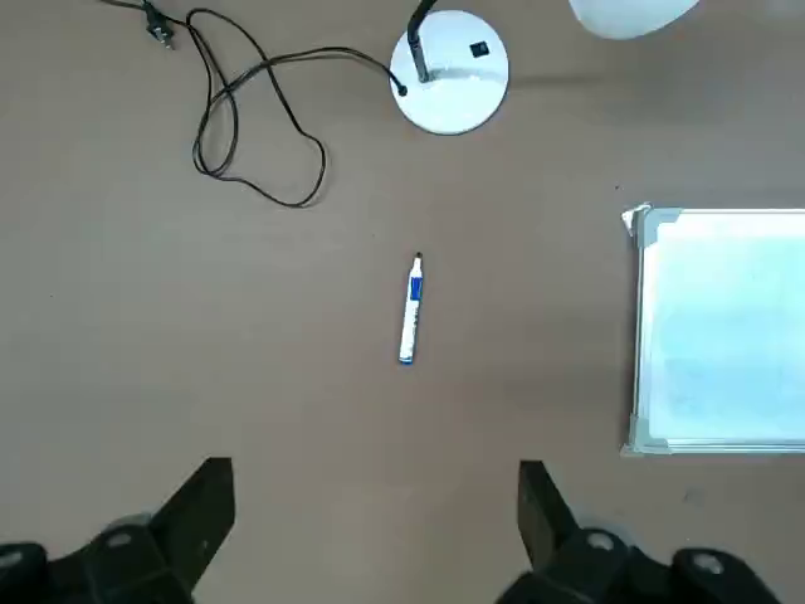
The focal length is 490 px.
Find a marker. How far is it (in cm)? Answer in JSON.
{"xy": [415, 277], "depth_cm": 59.5}
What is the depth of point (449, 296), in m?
0.601
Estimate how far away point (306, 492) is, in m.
0.625
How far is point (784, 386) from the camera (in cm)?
58.5
